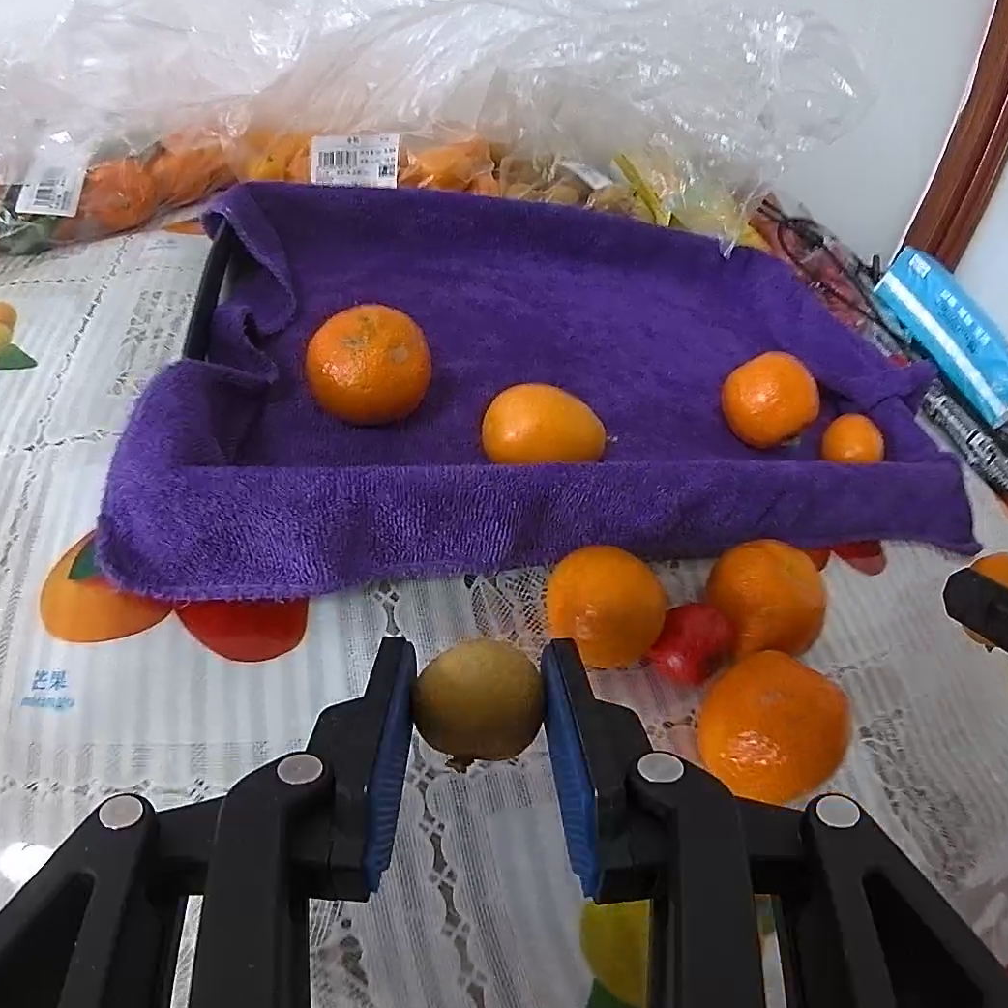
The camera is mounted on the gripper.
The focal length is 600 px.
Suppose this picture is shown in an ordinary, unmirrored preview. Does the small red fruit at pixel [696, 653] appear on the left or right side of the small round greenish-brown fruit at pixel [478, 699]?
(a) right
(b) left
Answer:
(a)
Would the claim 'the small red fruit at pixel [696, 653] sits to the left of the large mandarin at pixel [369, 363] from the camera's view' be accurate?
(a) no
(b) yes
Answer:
(a)
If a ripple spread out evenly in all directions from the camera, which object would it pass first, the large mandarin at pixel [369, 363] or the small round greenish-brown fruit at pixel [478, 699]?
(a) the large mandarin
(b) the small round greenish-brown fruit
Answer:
(b)
